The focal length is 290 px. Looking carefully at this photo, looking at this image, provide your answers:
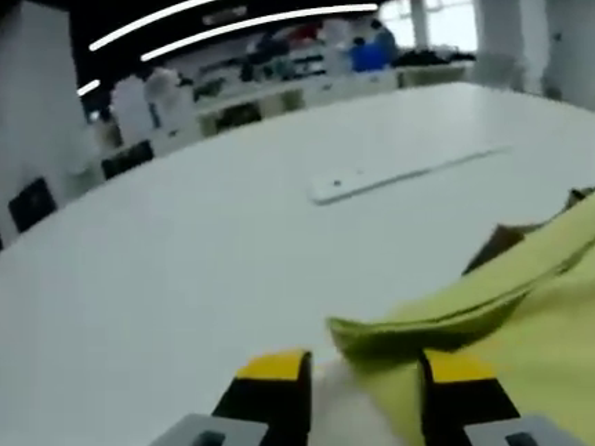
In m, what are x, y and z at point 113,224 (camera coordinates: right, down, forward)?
(-0.309, 0.000, 0.418)

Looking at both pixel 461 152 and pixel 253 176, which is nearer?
pixel 461 152

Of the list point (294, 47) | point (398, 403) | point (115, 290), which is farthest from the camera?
point (294, 47)

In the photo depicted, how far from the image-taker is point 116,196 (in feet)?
1.881

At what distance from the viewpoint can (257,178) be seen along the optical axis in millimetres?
392

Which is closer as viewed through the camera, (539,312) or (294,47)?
(539,312)

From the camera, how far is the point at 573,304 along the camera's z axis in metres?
0.098

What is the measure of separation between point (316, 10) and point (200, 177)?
6360mm

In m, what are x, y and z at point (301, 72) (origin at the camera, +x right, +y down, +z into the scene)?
(-0.037, -2.737, 4.894)

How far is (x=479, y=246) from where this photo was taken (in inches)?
6.80

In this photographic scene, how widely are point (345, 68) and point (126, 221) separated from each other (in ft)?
8.328

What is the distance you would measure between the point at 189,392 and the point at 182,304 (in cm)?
8.0

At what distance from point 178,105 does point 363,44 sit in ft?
5.133

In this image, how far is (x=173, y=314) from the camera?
0.654ft

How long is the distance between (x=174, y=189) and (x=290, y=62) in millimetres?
5223

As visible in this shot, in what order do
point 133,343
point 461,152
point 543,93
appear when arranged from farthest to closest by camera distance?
point 543,93
point 461,152
point 133,343

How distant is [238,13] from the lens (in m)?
4.848

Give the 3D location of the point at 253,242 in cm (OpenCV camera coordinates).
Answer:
(-3.9, 1.6, 25.5)

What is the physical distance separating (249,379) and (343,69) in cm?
280.6

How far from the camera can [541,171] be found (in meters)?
0.234

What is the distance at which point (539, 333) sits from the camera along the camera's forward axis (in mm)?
98

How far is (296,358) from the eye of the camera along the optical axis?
10.0cm
